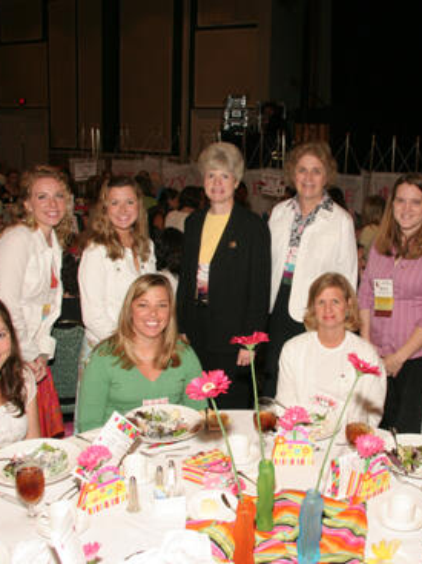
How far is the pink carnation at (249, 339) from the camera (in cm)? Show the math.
Edge pixels: (230, 343), (268, 335)
Physical size ≈ 10.0 cm
Apparent size = √((268 − 230)² + (343 − 335)²) = 39 px
Focal length ≈ 620 px
Depth = focal length × physical size / apparent size = 620 × 10.0 / 39 = 159.0 cm
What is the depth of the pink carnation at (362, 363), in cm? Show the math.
Edge pixels: (347, 355), (381, 374)
Physical size ≈ 9.6 cm
Apparent size = √((381 − 347)² + (374 − 355)²) = 39 px
Depth = focal length × physical size / apparent size = 620 × 9.6 / 39 = 152.6 cm
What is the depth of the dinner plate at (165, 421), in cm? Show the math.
Edge pixels: (125, 415), (203, 413)
Physical size ≈ 28.4 cm
Apparent size = √((203 − 125)² + (415 − 413)²) = 78 px
Depth = focal length × physical size / apparent size = 620 × 28.4 / 78 = 225.7 cm
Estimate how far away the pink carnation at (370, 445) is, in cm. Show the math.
Edge pixels: (355, 445), (385, 445)
Physical size ≈ 7.9 cm
Apparent size = 385 − 355 = 30 px
Depth = focal length × physical size / apparent size = 620 × 7.9 / 30 = 163.3 cm
